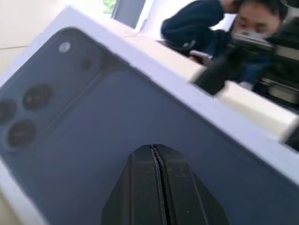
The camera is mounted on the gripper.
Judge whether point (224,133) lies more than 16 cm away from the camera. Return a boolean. False
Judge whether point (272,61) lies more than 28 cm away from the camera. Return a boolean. False
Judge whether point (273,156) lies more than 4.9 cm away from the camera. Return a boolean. True
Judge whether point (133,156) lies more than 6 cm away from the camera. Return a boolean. True
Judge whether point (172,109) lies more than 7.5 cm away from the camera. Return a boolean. True
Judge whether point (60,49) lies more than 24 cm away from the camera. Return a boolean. False
